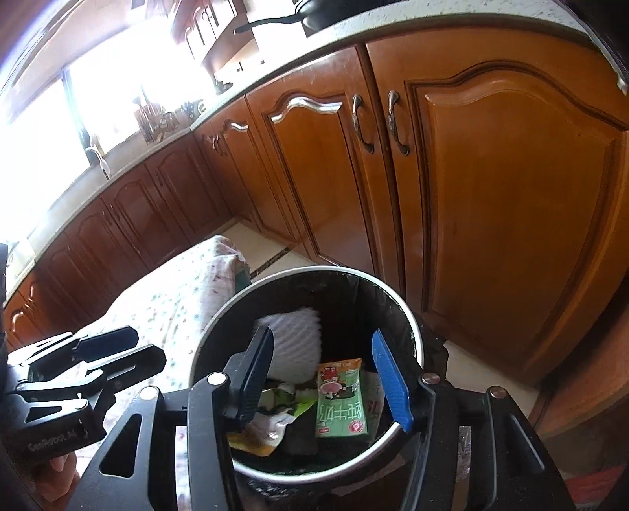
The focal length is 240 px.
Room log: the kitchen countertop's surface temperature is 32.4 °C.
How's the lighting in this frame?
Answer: Daylight from the window blows out the upper left, but the rest of the scene is clear.
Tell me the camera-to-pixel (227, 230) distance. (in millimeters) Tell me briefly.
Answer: 1571mm, roughly.
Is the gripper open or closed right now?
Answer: open
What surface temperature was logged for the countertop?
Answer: 32.4 °C
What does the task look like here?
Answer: putting trash in a bin
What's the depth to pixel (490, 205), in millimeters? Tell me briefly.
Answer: Depth: 289mm.
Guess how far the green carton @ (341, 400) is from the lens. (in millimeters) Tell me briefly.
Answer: Close to 207mm.
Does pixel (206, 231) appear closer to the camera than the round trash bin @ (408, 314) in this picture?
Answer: no
